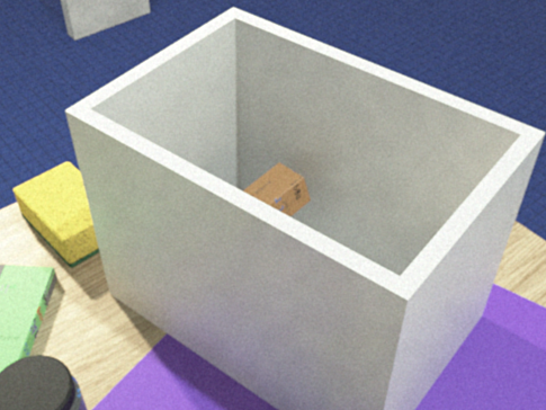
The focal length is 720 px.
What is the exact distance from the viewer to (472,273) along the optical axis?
0.549 metres

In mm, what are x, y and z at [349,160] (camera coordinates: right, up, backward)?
(71, 41, -664)

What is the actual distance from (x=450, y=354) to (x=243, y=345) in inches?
7.51

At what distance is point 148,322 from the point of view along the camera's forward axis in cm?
68.0

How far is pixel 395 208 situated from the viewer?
0.662 meters

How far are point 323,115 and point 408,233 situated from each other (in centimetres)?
13.5

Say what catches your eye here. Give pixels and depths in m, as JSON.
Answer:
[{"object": "sponge", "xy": [60, 213], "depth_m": 0.728}]

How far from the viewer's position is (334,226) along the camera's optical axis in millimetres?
732

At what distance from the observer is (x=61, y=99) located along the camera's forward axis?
2.146m

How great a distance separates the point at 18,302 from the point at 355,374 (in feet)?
1.129

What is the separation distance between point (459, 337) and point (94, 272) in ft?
1.184

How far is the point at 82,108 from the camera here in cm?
55.4

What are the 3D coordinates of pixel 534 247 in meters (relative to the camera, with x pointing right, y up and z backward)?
(0.273, -0.044, -0.753)

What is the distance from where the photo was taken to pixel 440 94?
0.570 m

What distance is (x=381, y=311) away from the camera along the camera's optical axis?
1.454ft
